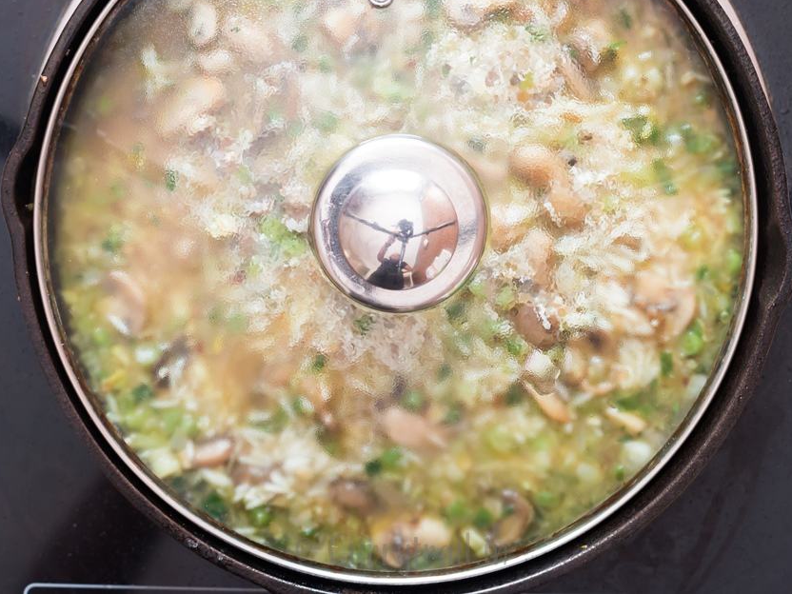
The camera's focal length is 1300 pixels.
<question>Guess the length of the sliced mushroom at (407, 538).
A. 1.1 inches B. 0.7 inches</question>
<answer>A.</answer>
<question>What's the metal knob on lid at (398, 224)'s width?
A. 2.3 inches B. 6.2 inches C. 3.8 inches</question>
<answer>A.</answer>
